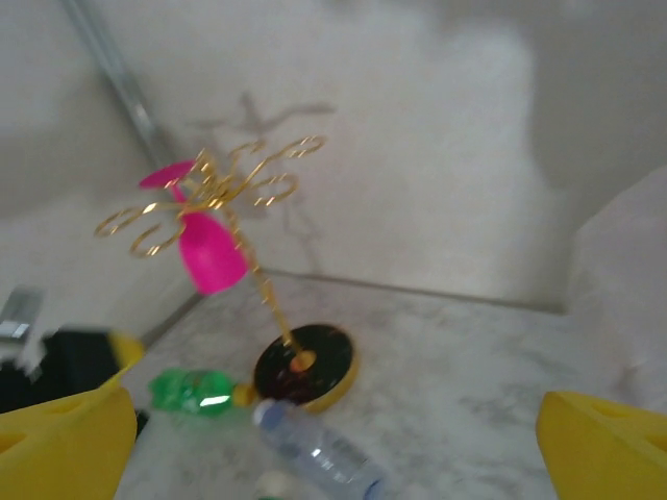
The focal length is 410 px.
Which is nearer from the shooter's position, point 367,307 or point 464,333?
point 464,333

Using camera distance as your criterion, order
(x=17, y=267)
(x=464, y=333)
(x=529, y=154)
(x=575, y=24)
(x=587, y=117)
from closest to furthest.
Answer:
1. (x=575, y=24)
2. (x=587, y=117)
3. (x=529, y=154)
4. (x=464, y=333)
5. (x=17, y=267)

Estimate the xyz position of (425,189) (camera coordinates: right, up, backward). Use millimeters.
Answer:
(122, 85, -542)

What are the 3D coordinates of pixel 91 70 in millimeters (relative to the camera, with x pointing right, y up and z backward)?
(-415, 314, -696)

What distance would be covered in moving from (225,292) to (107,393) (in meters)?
0.775

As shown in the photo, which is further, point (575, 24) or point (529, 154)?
point (529, 154)

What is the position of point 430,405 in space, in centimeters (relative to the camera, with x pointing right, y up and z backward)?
(11.6, -18.0, -48.4)

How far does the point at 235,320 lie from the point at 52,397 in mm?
446

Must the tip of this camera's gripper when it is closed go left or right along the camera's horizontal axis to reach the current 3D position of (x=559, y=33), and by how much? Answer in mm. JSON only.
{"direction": "right", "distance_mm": 204}

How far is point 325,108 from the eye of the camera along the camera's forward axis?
545 millimetres

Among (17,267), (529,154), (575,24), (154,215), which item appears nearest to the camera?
(575,24)

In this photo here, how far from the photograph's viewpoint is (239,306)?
78.2 cm

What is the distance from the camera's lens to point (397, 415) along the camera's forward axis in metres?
0.487

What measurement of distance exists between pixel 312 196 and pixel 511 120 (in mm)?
322

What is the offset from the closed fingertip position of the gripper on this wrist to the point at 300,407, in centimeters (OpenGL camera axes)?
(-4.2, -15.8, -42.1)

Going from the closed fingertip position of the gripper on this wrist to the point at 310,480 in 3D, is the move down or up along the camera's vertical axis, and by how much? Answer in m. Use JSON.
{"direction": "down", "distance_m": 0.214}

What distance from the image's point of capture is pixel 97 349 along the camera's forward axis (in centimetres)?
32.4

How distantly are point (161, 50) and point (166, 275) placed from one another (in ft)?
1.404

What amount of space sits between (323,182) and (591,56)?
0.368 meters

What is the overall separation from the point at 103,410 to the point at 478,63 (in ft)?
1.466

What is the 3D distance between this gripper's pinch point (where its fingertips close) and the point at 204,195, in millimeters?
388

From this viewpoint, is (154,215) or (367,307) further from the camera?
(154,215)

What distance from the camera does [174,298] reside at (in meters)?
0.872

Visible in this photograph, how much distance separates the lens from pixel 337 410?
1.700ft

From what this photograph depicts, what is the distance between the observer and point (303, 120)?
1.888 ft

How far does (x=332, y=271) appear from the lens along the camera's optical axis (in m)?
0.752

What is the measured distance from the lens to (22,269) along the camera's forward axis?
640 millimetres
